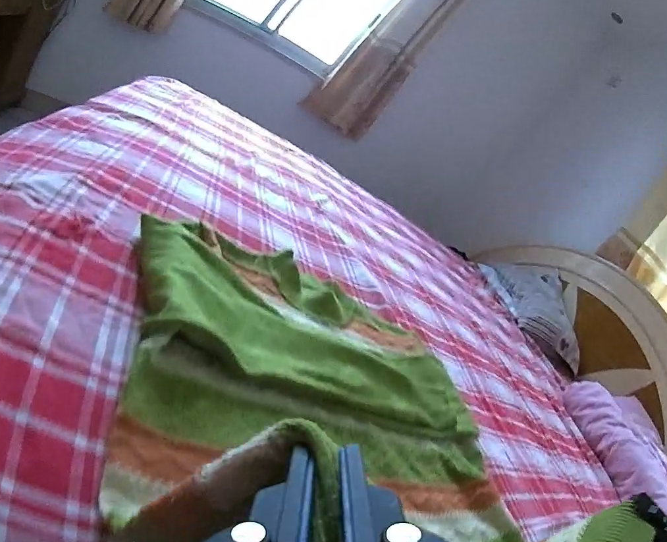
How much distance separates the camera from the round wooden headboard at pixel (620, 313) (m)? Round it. 1.44
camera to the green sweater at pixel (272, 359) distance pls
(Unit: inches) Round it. 13
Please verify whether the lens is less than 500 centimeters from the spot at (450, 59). yes
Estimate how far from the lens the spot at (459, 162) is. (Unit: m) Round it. 2.46
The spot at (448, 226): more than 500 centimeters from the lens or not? no
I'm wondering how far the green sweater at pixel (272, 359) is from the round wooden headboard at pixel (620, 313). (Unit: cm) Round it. 172
